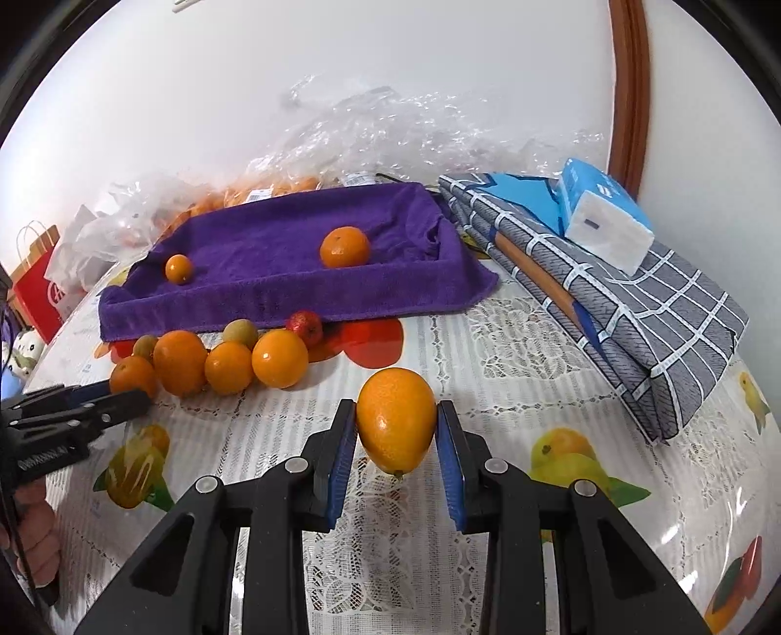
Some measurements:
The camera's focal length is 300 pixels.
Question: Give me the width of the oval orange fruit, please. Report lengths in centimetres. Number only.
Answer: 2.8

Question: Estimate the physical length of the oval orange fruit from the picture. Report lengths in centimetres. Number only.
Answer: 4.1

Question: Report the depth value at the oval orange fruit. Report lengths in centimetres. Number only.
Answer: 9.7

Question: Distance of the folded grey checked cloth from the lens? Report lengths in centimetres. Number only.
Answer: 17.9

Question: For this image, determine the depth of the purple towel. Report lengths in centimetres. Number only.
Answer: 19.4

